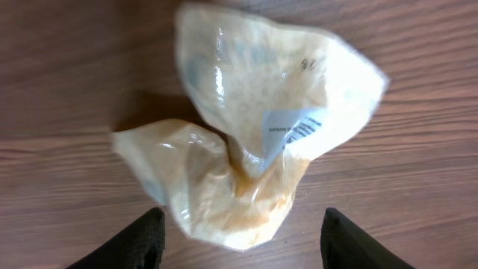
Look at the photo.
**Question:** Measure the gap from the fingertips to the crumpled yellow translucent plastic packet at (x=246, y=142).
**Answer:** 4.2 cm

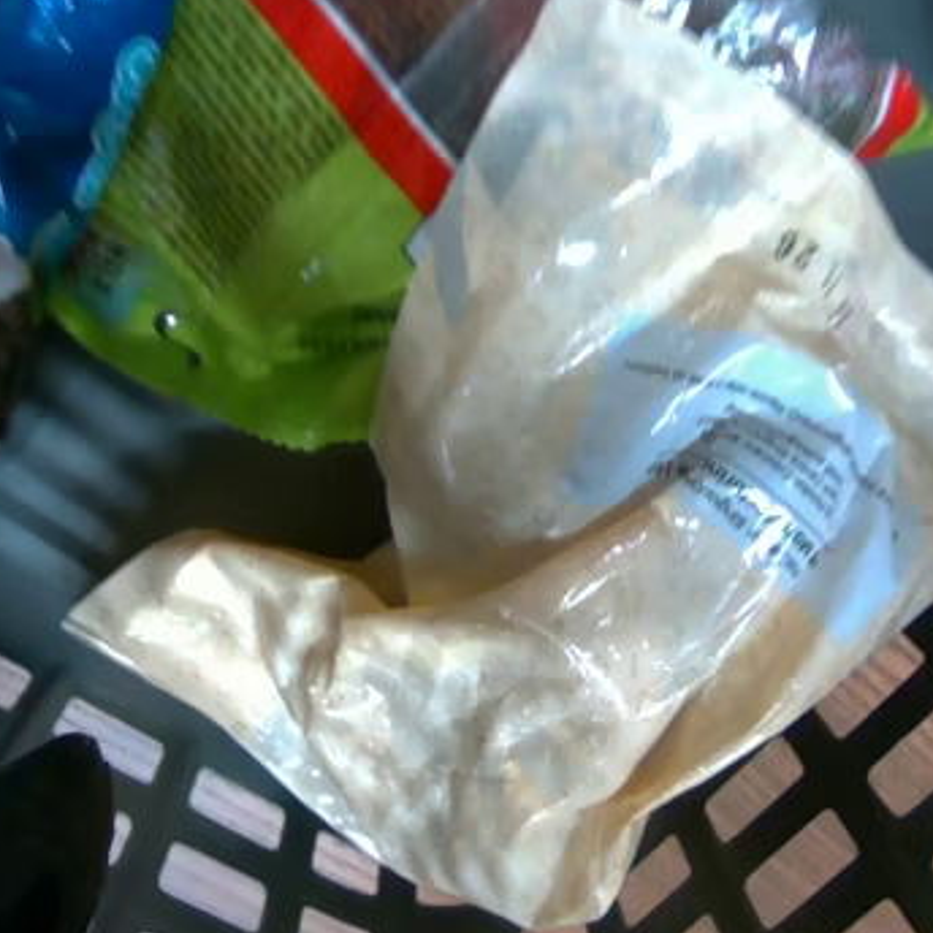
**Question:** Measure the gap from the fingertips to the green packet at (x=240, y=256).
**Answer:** 10.2 cm

